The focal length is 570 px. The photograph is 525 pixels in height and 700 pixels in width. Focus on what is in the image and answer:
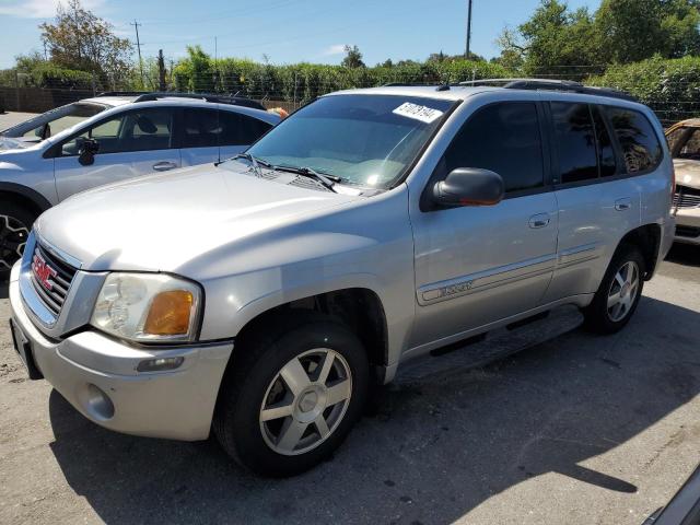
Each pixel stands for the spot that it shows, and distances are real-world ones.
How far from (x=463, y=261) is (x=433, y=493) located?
3.85 feet

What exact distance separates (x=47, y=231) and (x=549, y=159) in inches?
115

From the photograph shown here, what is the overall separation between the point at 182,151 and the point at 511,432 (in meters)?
4.43

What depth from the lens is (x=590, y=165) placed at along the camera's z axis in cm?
392

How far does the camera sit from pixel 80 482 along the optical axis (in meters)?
2.54

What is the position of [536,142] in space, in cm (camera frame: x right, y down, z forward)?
(117, -75, 356)

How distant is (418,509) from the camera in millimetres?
2492

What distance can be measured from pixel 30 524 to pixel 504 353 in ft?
8.52

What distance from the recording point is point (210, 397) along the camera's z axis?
2.26 metres

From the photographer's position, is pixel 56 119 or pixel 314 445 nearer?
pixel 314 445

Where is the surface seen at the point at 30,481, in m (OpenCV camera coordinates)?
(-1.43, 0.98, 2.54)

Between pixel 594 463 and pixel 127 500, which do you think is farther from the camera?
pixel 594 463

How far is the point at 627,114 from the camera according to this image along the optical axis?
14.5 feet

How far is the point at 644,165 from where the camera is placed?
174 inches

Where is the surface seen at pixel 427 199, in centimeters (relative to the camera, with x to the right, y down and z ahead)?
(39, -32, 286)

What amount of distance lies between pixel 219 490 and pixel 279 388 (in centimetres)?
54

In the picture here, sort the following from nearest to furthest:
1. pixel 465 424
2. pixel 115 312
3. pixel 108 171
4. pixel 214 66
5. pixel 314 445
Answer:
pixel 115 312
pixel 314 445
pixel 465 424
pixel 108 171
pixel 214 66

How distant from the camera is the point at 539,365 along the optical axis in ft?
13.1

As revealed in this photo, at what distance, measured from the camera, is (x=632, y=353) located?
14.1 feet

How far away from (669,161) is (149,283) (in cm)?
435

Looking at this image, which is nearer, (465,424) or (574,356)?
(465,424)

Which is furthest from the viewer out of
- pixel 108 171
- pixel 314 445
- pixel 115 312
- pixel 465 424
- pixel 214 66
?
pixel 214 66

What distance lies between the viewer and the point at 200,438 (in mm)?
2357
